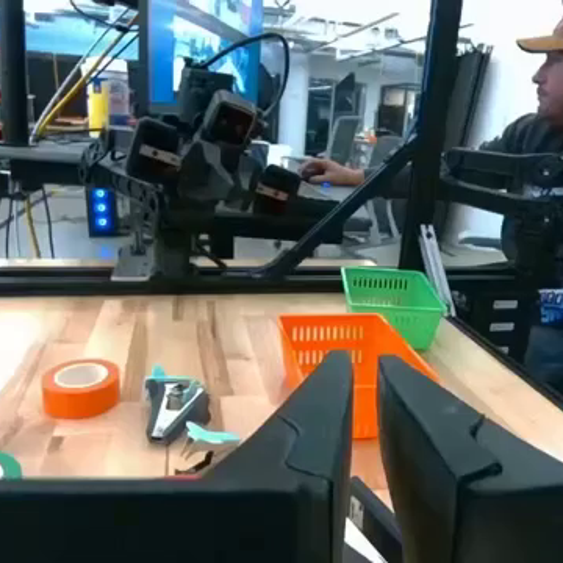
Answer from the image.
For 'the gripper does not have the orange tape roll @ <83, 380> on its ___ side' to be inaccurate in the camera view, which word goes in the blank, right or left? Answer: left
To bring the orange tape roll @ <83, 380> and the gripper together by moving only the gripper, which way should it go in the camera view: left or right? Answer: left
